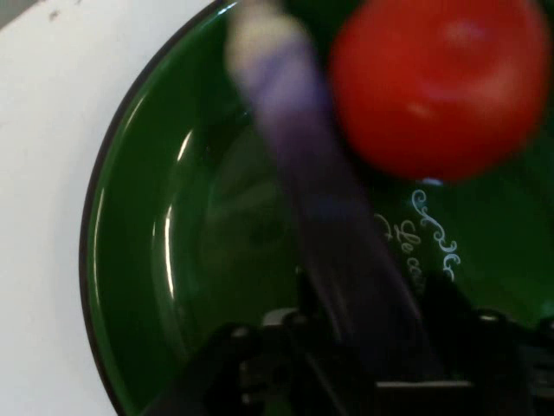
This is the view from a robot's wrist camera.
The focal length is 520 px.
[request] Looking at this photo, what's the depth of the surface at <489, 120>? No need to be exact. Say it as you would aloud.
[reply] Six inches
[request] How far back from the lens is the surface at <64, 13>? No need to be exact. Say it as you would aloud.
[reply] Ten inches
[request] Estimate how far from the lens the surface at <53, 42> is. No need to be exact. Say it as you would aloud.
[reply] Ten inches
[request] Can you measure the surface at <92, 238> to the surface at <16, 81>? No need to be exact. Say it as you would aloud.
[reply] Four inches
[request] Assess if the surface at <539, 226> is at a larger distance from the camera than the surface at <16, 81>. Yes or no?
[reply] No
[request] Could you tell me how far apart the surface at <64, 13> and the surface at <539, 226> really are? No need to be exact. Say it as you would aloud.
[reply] Nine inches
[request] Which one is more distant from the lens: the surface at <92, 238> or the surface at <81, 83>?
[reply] The surface at <81, 83>
